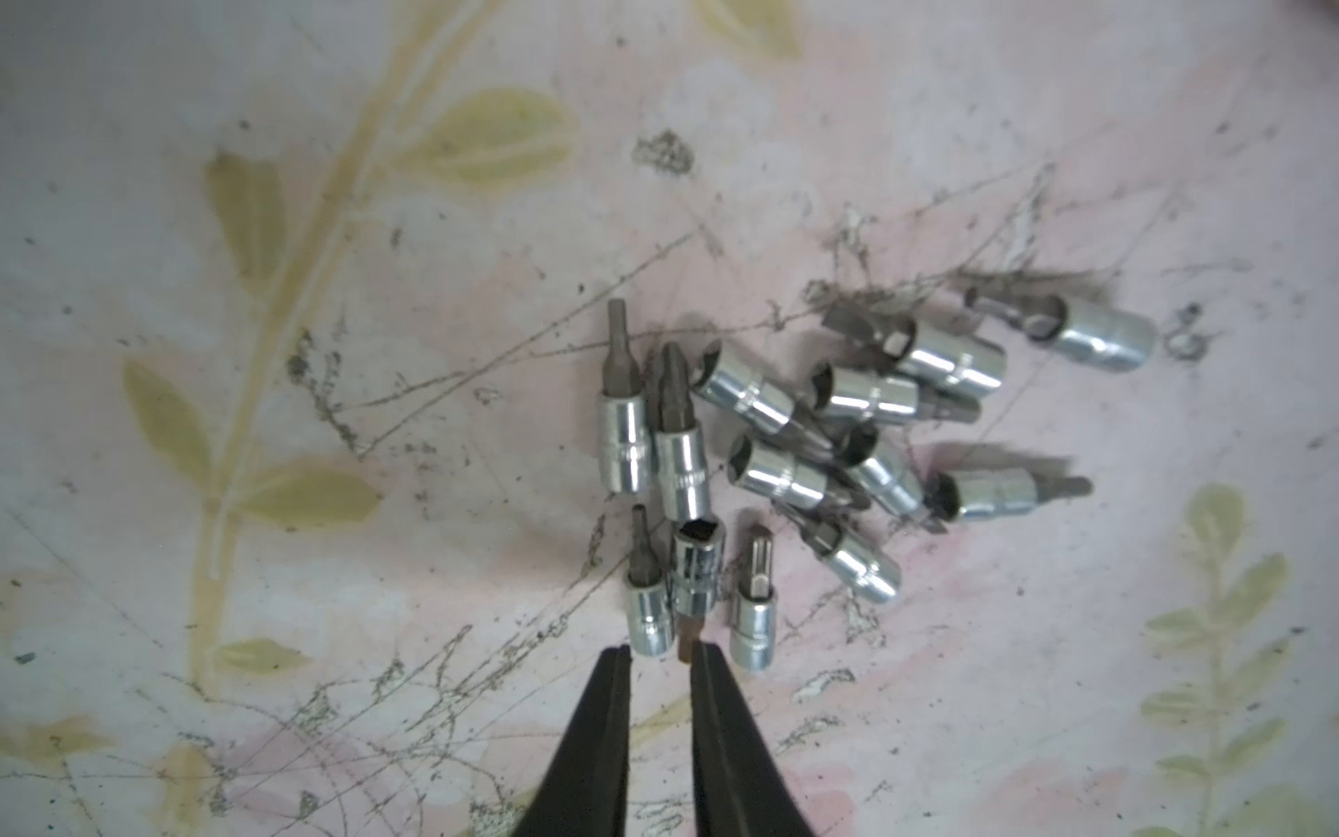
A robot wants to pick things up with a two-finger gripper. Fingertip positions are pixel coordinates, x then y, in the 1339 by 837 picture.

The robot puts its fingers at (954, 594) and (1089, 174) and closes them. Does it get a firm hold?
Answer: Yes

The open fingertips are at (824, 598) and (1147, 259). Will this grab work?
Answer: Yes

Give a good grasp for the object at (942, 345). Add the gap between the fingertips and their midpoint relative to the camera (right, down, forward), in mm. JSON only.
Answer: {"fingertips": [[819, 608], [995, 221]], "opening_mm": 85, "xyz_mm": [49, 8, 99]}

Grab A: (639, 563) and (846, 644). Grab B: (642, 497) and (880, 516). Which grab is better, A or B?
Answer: A

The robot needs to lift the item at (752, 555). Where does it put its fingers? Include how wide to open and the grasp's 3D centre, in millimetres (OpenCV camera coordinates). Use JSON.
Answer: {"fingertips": [[693, 590], [810, 594]], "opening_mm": 28, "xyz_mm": [22, 41, 112]}

